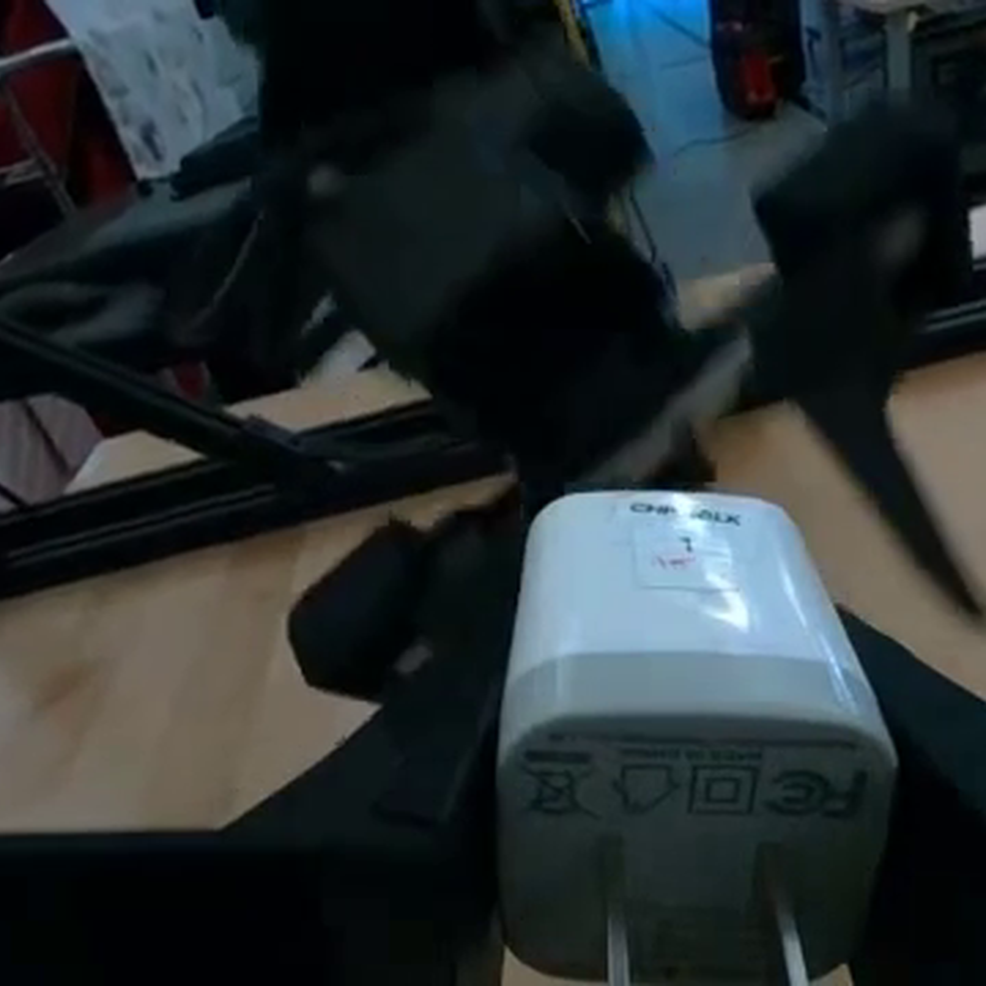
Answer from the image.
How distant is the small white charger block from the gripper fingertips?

approx. 42 mm

